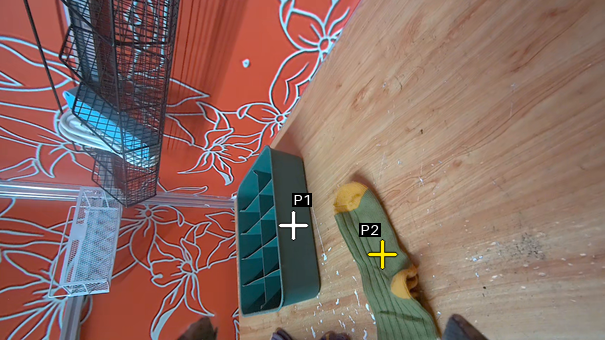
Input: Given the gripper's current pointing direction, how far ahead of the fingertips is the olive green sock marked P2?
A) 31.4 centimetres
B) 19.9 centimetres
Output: B
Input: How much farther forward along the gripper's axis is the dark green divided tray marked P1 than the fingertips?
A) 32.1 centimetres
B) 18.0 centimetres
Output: A
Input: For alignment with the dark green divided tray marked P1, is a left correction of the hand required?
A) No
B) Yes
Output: B
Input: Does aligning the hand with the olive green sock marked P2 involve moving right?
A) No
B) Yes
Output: B
